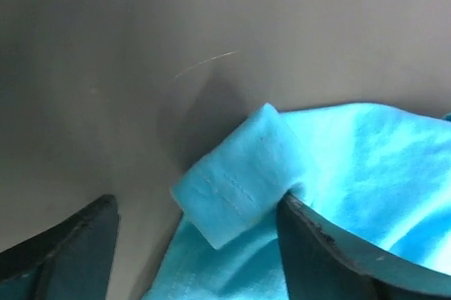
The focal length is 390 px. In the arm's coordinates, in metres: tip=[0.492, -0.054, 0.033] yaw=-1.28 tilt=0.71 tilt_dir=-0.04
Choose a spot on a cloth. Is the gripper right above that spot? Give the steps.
Cloth: pixel (410, 182)
Going straight down, the gripper lands at: (195, 203)
Error right in the image ≈ 0.091 m
Error up in the image ≈ 0.003 m
Image right, in the arm's axes = (cos(yaw), sin(yaw)) = (cos(-1.28), sin(-1.28)) = (0.287, -0.958)
Image up, in the arm's axes = (-sin(yaw), cos(yaw)) = (0.958, 0.287)
Move = error right · image right + error up · image up = 0.091 · (0.287, -0.958) + 0.003 · (0.958, 0.287) = (0.029, -0.086) m
Target = tip + move = (0.492, -0.054) + (0.029, -0.086) = (0.521, -0.140) m
Distance to move = √(0.029² + (-0.086)²) = 0.091 m
Lined up (within 0.02 m)? 0.091 ≥ 0.02, so no
